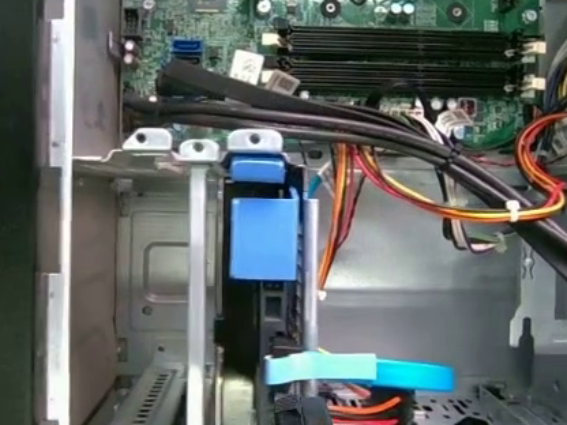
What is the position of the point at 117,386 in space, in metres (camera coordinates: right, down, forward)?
(-0.097, 0.101, 0.312)

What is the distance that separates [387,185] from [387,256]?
0.094 metres

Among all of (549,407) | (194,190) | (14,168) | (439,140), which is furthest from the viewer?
(549,407)

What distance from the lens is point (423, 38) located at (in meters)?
0.311

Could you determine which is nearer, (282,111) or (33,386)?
(33,386)

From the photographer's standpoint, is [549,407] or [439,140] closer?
[439,140]

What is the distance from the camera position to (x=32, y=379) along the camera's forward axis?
153mm

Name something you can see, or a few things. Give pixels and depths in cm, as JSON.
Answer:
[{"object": "disk", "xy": [262, 240], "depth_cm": 17.1}]

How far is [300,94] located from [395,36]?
0.064 m

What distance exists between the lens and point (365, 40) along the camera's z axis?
0.307 meters

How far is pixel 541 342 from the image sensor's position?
0.920 feet

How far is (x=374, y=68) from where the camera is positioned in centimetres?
30.8

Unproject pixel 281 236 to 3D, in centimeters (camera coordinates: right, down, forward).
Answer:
(-0.1, 0.8, 17.2)

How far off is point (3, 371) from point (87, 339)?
10.7 centimetres

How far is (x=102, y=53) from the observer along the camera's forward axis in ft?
0.899

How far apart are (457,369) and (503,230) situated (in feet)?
0.305

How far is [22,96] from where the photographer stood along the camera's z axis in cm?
15.1

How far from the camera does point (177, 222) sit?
32.3 cm
